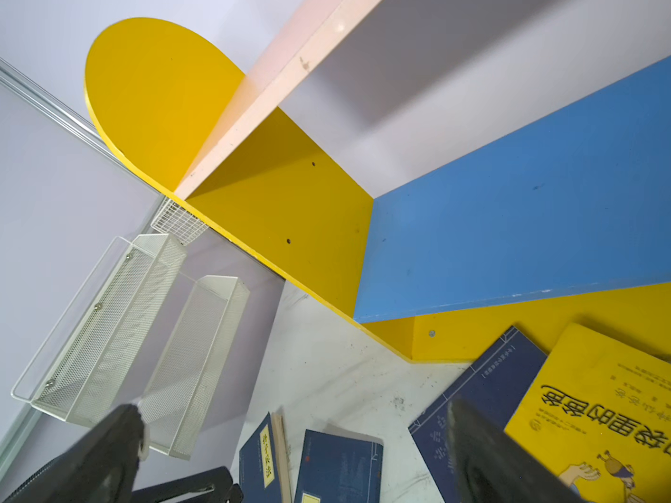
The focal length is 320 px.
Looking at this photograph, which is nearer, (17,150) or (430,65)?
(430,65)

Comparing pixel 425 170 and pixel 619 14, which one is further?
pixel 425 170

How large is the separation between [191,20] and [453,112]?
41.7cm

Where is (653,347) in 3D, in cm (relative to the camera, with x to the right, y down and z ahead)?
(28.7, 8.1, 34.6)

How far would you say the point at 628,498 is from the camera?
11.97 inches

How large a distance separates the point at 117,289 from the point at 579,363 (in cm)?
72.8

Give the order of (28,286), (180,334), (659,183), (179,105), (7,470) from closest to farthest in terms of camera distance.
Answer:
1. (659,183)
2. (179,105)
3. (7,470)
4. (28,286)
5. (180,334)

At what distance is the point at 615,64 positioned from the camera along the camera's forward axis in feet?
1.416

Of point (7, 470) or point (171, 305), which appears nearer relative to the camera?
point (7, 470)

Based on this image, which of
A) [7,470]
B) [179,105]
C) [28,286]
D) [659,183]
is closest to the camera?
[659,183]

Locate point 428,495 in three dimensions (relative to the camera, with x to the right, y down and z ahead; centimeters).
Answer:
(10.5, 26.8, 41.3)

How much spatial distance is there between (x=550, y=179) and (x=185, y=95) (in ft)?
1.243

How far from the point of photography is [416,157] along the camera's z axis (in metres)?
0.583

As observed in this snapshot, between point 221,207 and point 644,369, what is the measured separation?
1.356 ft

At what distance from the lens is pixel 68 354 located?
1.732 ft

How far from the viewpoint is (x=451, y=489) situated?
39.0cm

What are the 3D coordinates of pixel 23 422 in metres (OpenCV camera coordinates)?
(-0.518, 0.266, 0.473)

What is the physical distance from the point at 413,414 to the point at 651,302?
0.280 m

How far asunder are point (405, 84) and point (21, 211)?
2.378 ft

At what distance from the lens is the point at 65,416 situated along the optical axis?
43.4 centimetres

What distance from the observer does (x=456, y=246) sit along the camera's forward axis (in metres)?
0.378

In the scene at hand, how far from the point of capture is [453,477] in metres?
0.396

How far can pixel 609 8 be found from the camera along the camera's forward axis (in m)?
0.387
